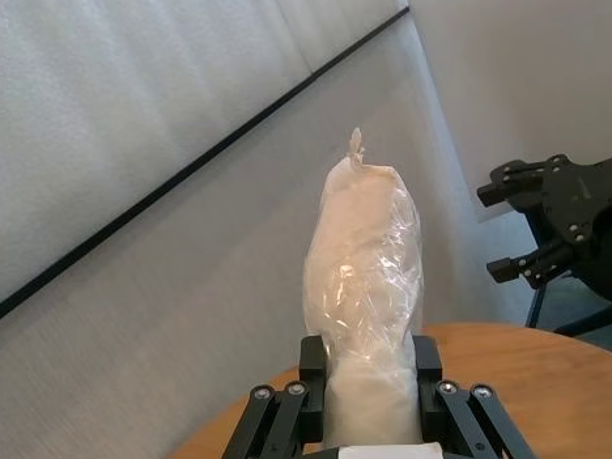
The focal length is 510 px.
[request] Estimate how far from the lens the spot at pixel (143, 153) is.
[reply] Along the camera's viewing axis, the spot at pixel (143, 153) is 59.2 cm out.
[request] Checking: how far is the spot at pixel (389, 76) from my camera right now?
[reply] From where the picture was taken, the spot at pixel (389, 76) is about 105.1 cm away.
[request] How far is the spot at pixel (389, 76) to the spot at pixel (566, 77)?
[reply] Going straight from the spot at pixel (389, 76) to the spot at pixel (566, 77) covers 38.2 cm.
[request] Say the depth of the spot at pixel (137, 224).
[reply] The spot at pixel (137, 224) has a depth from the camera of 59.5 cm.
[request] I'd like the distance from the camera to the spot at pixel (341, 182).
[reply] The image puts the spot at pixel (341, 182) at a depth of 20.2 cm.
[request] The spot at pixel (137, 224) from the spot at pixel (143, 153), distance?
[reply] The spot at pixel (137, 224) and the spot at pixel (143, 153) are 8.1 cm apart.
